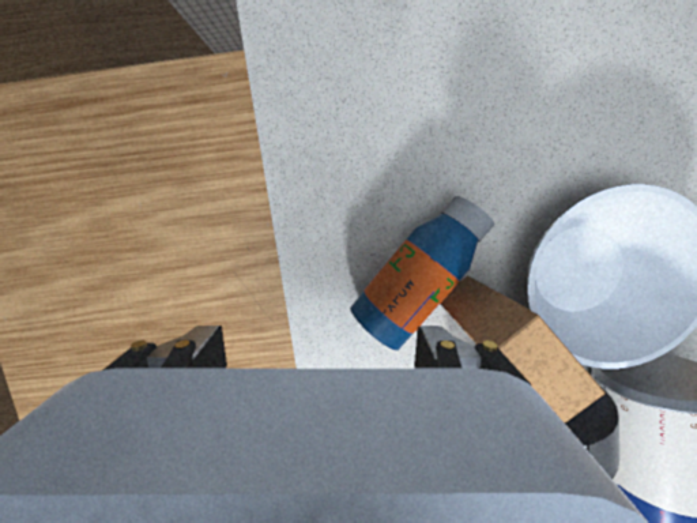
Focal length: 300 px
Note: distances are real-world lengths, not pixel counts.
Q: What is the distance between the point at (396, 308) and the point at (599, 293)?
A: ~155 millimetres
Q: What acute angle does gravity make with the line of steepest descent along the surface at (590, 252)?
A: ~90°
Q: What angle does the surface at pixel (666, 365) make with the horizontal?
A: ~90°
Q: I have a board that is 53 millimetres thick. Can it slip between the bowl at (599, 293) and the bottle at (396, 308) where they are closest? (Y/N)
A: N
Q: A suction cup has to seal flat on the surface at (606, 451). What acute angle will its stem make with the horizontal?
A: ~67°
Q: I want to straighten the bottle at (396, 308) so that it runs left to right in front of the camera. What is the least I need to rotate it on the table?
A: ~52°
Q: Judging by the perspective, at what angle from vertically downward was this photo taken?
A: ~10°
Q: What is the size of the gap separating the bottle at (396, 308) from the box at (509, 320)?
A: ~8 millimetres
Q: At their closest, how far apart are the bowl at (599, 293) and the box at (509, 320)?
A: ~4 millimetres
